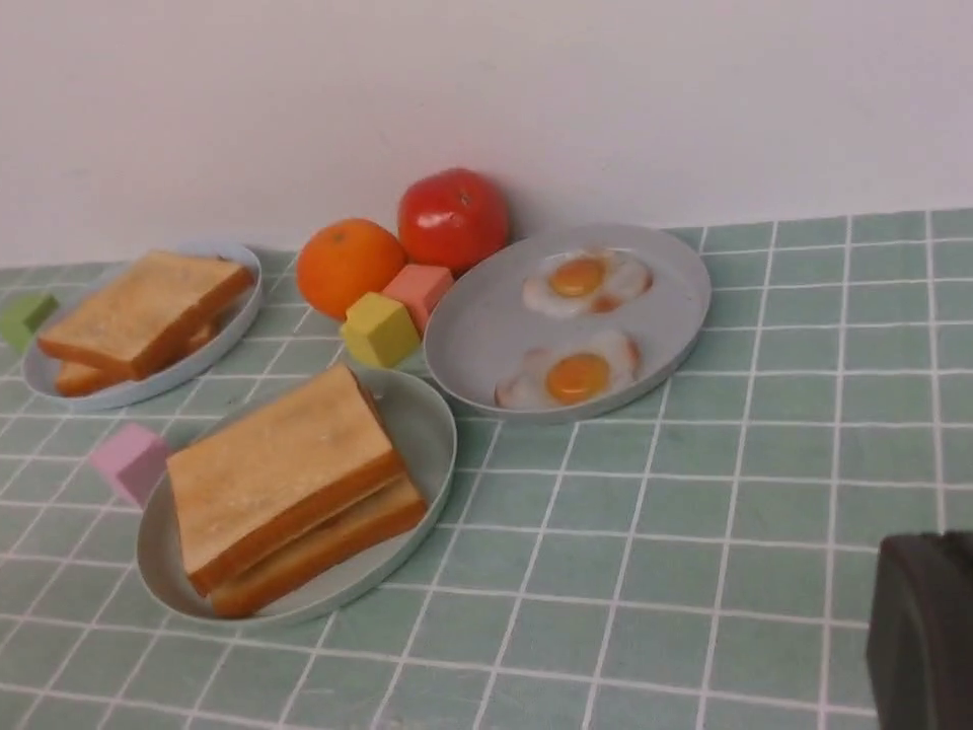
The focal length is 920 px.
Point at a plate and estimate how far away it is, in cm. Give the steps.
Location: (483, 327)
Endpoints: (424, 349), (710, 301)
Size in pixels = √((710 − 424)² + (349 − 301)²) = 290 px
Actual size ≈ 18.3 cm
Depth = focal length × actual size / size in pixels = 920 × 18.3 / 290 = 58.1 cm
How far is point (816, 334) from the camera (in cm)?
53.6
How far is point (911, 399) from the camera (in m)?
0.480
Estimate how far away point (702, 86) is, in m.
0.578
